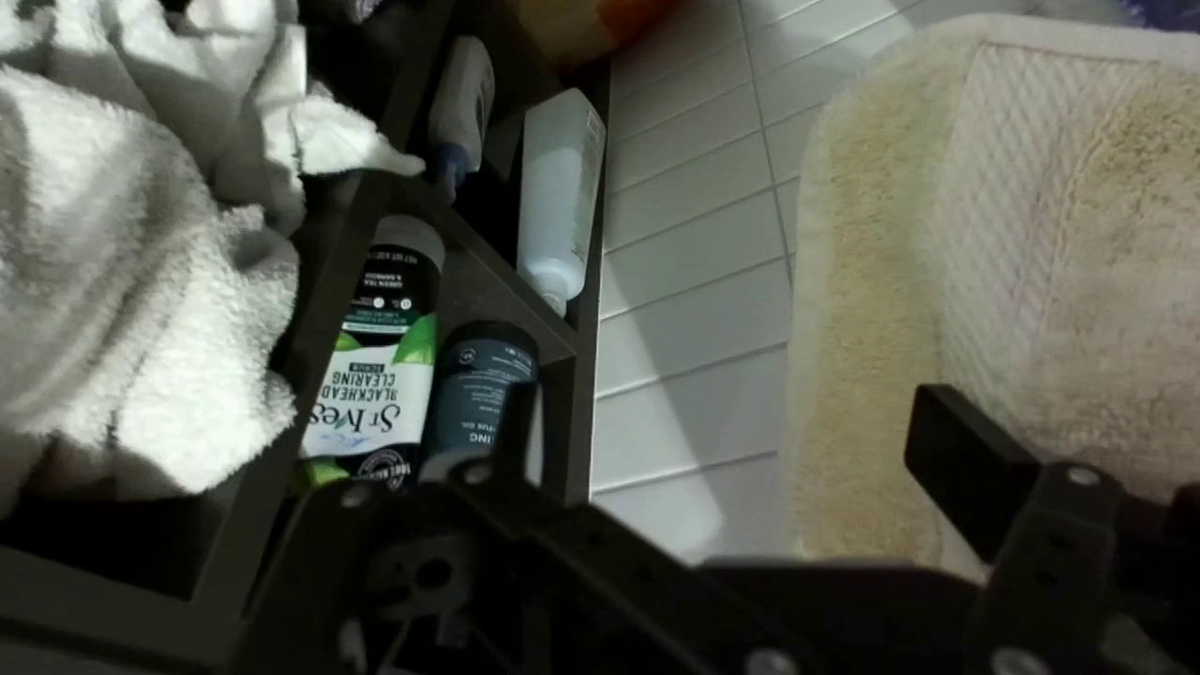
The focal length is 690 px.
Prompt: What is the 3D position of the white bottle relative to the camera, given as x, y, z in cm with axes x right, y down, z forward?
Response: [-2.9, -11.7, 53.6]

